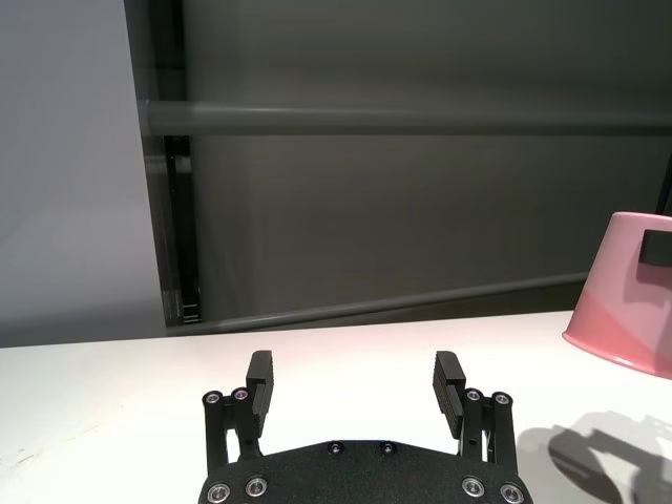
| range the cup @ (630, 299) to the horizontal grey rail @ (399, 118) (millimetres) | 508 |
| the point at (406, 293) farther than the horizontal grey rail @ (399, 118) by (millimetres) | 382 |
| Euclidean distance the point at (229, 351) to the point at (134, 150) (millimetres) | 235 |
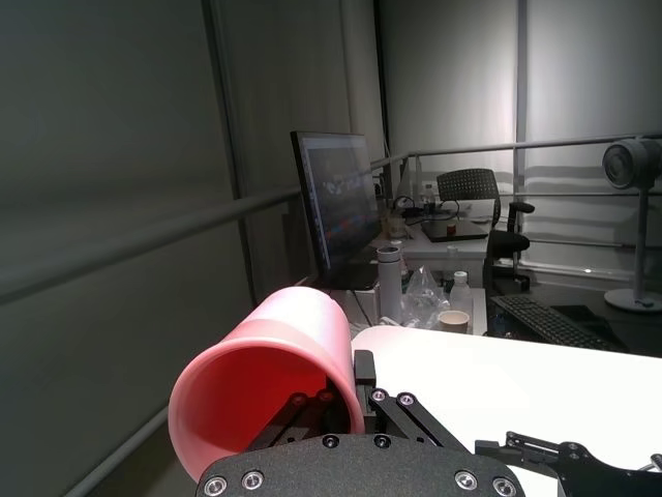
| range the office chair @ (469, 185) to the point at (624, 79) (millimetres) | 1065 |
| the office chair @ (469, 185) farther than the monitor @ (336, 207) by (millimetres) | 1593 |
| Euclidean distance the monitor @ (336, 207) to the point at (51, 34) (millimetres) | 730 |
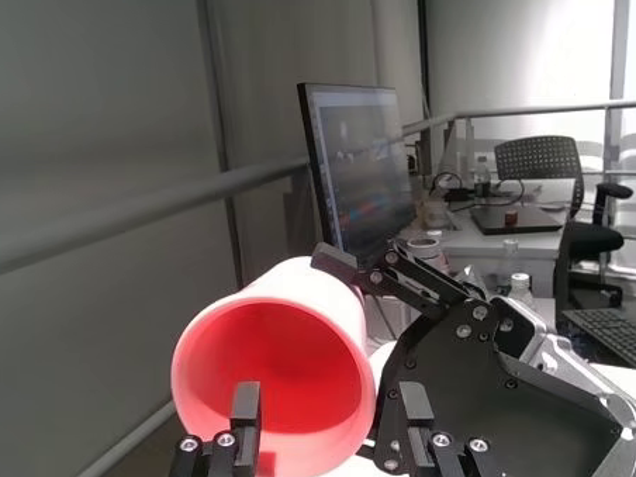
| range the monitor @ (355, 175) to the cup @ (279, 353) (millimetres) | 964 |
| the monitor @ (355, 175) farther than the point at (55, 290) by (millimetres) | 255 |
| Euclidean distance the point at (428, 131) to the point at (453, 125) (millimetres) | 334 |
